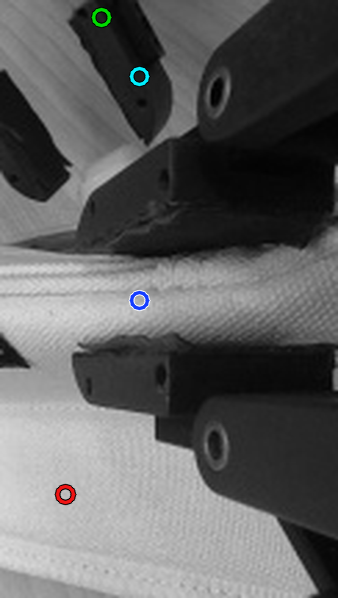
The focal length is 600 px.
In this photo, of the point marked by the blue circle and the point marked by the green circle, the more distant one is the point marked by the green circle.
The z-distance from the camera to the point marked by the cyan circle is 17 cm.
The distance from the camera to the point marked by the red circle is 19 cm.
